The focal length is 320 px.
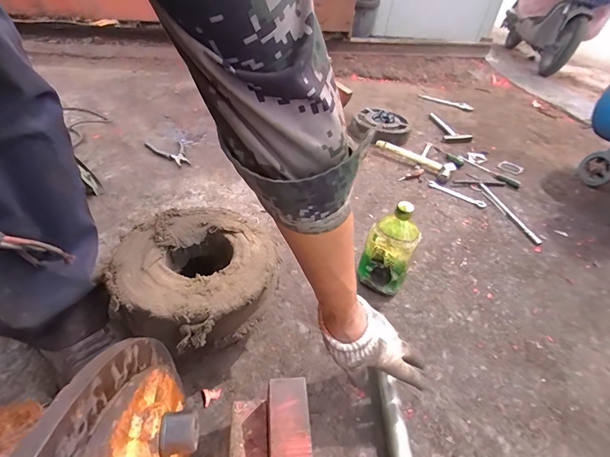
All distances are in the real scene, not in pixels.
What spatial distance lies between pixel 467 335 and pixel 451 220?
0.383 m

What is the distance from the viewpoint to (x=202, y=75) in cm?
22.5

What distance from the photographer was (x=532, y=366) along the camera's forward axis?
58.3 cm

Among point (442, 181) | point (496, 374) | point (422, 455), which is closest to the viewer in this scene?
point (422, 455)

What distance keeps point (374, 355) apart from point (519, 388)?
0.322 meters

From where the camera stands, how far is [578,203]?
1.021m

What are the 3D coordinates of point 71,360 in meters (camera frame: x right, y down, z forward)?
(-0.335, 0.190, 0.461)

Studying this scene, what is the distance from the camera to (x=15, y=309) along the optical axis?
1.301ft

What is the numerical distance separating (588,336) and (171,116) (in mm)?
1424

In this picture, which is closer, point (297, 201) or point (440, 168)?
point (297, 201)

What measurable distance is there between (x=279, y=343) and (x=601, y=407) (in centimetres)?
55.0

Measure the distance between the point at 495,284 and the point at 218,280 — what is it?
61.3cm

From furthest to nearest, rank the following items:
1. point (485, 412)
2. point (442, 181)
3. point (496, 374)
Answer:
point (442, 181) > point (496, 374) > point (485, 412)

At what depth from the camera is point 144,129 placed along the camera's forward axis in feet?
3.857

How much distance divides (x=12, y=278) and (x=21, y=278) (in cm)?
1.1

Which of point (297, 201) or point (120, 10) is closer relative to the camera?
point (297, 201)

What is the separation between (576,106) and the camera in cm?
158.7

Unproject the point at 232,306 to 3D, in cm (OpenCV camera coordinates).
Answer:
(-10.3, 11.3, 46.1)

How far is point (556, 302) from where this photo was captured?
709 millimetres

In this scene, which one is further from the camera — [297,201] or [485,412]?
[485,412]

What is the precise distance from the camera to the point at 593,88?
1889 millimetres

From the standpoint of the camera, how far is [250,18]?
0.192 m

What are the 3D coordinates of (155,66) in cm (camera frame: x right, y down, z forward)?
(-73.3, -78.9, 161.0)
